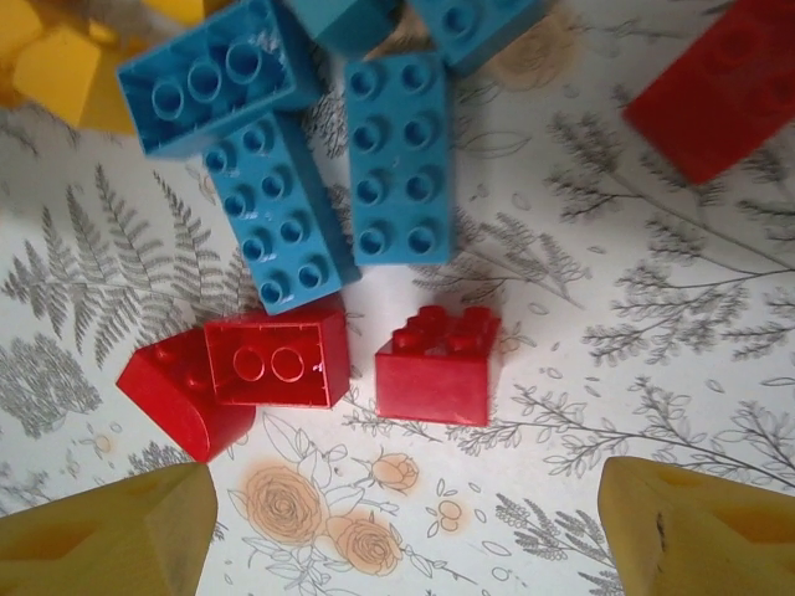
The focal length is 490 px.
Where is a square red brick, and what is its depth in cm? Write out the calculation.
Location: (436, 359)
Opposite edges: (375, 356), (489, 368)
Size in pixels = √((489 - 375)² + (368 - 356)²) = 115 px
Real size ≈ 3.1 cm
Distance = focal length · real size / size in pixels = 490 · 3.1 / 115 = 13.2 cm
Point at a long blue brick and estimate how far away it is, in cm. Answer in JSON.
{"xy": [398, 162], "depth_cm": 15.0}
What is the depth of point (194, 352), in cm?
19.0
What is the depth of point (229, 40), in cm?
15.8
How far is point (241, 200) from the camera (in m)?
0.163
